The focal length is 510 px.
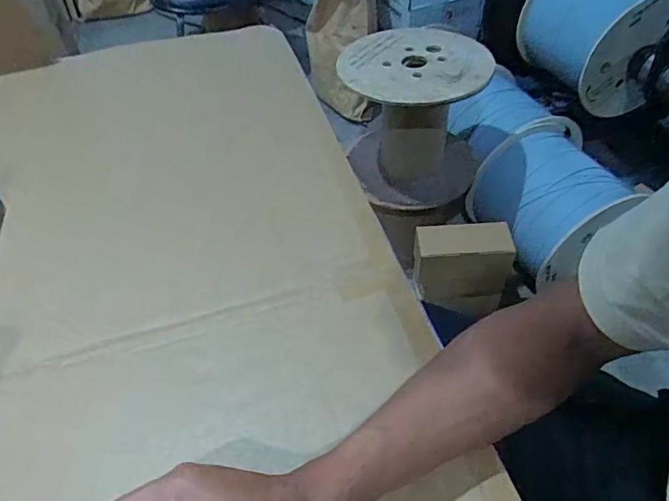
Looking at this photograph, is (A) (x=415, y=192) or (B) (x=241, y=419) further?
(A) (x=415, y=192)

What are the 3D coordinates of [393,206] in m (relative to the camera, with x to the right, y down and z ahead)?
(0.144, -0.106, 1.233)

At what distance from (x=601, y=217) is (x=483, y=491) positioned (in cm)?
93.4

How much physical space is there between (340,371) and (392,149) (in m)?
1.010

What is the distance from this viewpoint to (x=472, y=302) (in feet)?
4.173

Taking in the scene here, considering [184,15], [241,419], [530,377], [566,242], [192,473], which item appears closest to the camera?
[192,473]

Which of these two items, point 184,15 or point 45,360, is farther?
point 184,15

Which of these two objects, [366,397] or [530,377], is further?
[366,397]

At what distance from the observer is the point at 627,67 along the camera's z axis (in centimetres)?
133.0

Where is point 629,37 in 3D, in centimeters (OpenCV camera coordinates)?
(73.8, -53.4, 127.1)

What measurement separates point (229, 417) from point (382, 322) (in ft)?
0.532

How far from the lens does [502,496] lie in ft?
1.195

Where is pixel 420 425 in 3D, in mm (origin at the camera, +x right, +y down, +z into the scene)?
(59, 120, 348)

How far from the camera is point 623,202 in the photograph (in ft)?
3.707

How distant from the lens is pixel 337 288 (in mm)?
512

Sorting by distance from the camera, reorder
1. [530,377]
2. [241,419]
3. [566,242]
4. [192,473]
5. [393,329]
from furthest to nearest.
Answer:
1. [566,242]
2. [393,329]
3. [241,419]
4. [530,377]
5. [192,473]

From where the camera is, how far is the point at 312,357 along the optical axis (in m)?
0.470

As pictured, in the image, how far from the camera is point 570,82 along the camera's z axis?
74.37 inches

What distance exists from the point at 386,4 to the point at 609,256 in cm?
177.2

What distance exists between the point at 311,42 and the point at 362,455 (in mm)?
1816

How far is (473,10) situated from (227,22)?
94.3 centimetres

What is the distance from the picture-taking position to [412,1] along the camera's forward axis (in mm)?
1815

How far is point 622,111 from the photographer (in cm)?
144.3
